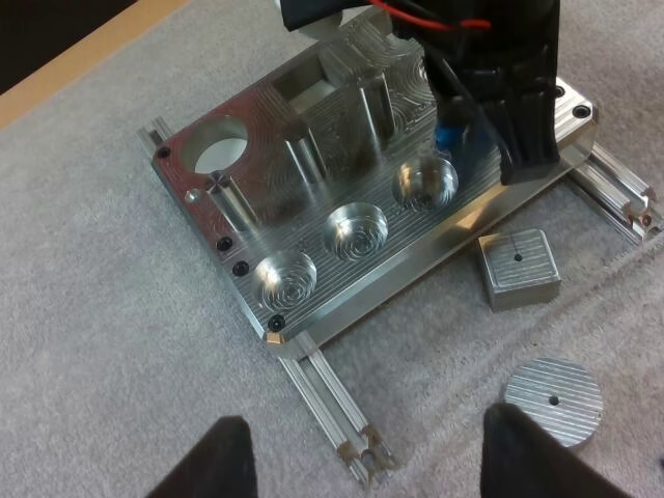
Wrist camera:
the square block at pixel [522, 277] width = 41 mm.
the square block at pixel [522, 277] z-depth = 374 mm.
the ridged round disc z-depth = 341 mm.
